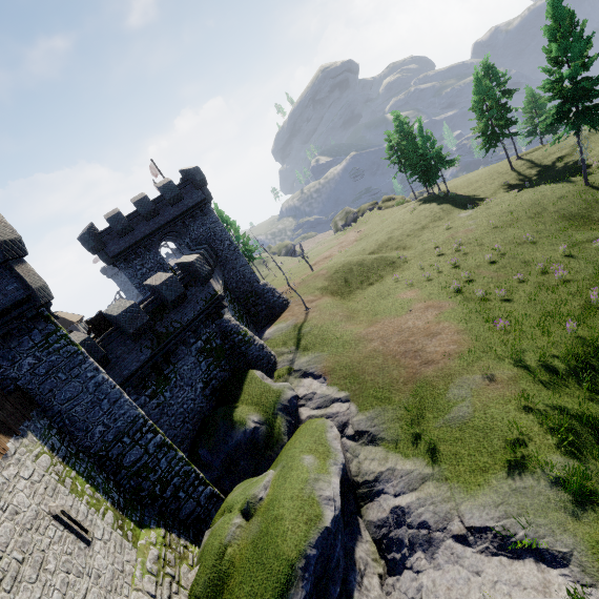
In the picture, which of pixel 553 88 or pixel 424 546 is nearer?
pixel 424 546

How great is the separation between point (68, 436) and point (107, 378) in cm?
240

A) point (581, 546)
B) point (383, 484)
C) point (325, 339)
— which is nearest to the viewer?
point (581, 546)

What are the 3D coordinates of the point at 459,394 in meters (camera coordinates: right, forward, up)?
(6.97, 14.86, -4.15)

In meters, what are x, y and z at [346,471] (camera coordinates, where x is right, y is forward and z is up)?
(2.11, 15.37, -7.84)

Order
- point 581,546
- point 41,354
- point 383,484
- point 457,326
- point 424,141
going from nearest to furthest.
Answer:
point 581,546 → point 41,354 → point 383,484 → point 457,326 → point 424,141

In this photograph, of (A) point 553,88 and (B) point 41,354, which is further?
(A) point 553,88

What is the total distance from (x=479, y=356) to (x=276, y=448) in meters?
11.4

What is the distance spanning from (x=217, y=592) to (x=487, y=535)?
29.4 feet

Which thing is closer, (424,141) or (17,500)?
(17,500)

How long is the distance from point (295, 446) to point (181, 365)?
9.27 m

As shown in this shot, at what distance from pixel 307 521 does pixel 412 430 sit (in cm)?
640

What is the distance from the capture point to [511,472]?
11045mm

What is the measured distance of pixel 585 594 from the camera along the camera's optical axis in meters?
7.81

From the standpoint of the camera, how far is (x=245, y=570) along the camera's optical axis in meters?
11.3

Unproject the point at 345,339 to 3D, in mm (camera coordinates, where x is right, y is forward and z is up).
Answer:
(3153, 23499, -2825)

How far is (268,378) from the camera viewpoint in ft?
74.1

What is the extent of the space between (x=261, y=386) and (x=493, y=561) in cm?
1448

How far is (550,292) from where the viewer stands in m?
20.5

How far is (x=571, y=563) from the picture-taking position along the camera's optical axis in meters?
8.35

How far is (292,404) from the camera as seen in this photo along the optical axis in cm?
2015

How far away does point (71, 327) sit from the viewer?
61268 millimetres

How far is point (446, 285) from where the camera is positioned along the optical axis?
2399cm
